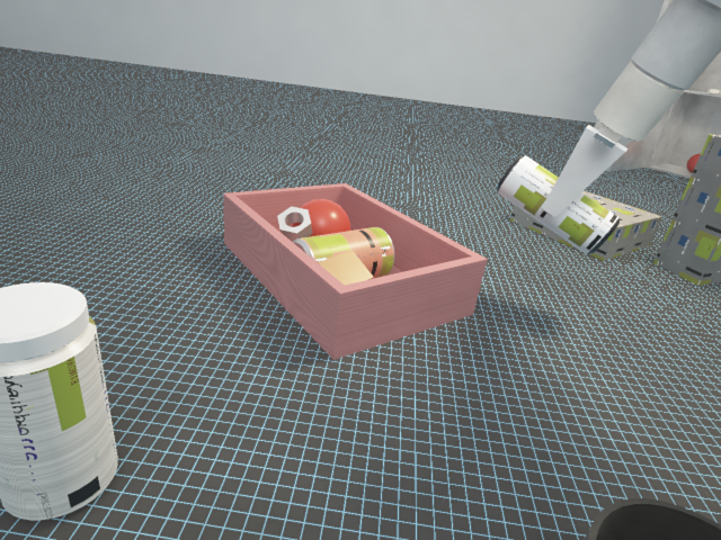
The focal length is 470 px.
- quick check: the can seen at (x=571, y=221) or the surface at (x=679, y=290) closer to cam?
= can seen at (x=571, y=221)
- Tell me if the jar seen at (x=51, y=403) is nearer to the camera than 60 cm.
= yes
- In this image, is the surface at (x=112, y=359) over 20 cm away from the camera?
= yes
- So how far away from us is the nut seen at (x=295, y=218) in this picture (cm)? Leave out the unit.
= 59.8
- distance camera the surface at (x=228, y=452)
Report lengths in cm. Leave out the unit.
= 34.5
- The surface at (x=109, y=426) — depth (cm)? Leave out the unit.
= 30.0
